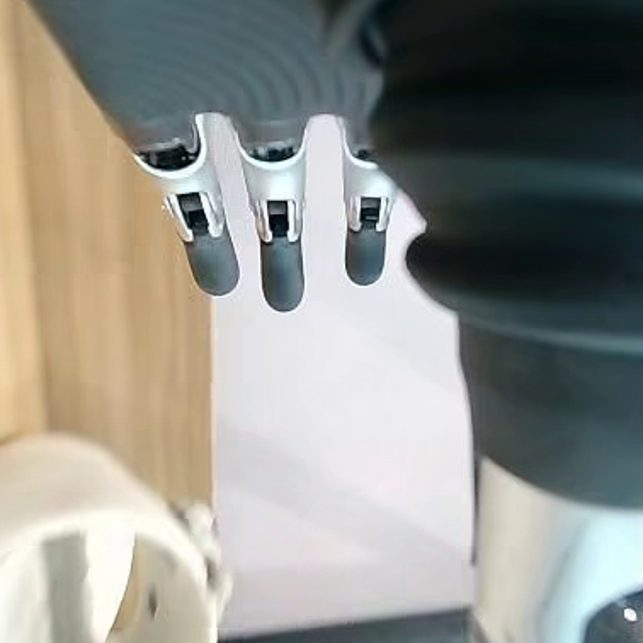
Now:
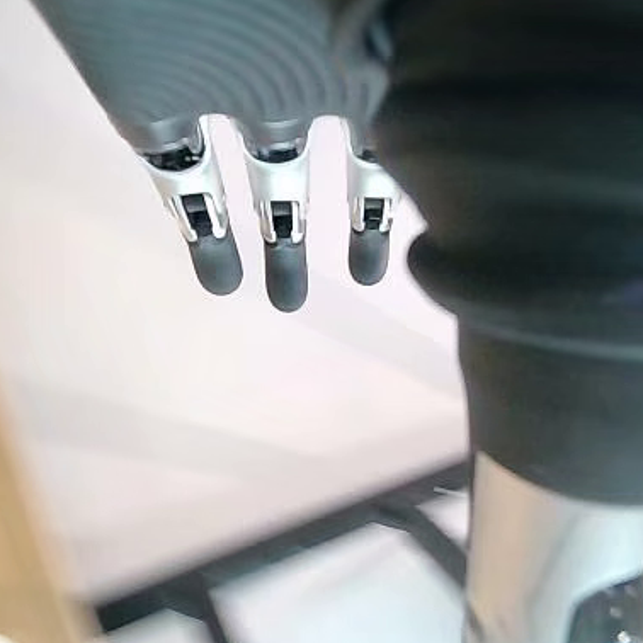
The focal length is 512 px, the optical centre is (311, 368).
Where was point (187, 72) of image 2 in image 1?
on the gripper
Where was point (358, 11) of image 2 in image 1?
on the gripper
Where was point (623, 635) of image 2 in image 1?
on the gripper
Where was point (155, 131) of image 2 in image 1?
on the gripper
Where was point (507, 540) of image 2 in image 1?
on the gripper
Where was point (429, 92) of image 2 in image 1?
on the gripper
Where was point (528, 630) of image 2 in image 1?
on the gripper
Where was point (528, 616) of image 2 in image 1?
on the gripper
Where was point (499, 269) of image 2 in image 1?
on the gripper
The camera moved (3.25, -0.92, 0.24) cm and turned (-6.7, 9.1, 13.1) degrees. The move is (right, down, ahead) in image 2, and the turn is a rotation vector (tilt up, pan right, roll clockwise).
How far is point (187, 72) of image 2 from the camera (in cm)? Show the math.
In image 1: it moves with the camera, so can't triangulate
Estimated depth: about 6.4 cm
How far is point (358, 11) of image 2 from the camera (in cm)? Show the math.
In image 1: it moves with the camera, so can't triangulate
Estimated depth: about 5.1 cm
